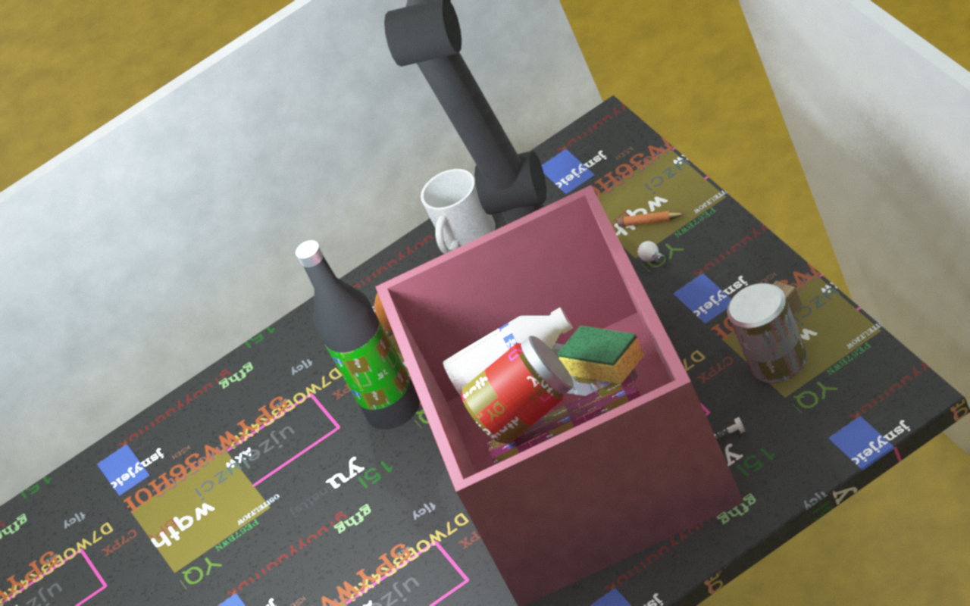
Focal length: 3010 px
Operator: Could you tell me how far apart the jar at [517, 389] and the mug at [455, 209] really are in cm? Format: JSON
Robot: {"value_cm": 57}
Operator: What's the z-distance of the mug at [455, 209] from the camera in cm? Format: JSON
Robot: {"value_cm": 406}
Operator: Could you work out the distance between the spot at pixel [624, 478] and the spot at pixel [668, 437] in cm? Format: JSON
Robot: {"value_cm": 7}
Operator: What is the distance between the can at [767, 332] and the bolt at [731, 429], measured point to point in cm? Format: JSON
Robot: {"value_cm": 13}
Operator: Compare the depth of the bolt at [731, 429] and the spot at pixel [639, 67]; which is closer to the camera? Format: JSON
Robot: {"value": "bolt at [731, 429]"}
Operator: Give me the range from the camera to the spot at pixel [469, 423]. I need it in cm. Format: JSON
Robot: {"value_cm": 388}
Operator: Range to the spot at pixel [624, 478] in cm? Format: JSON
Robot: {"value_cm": 354}
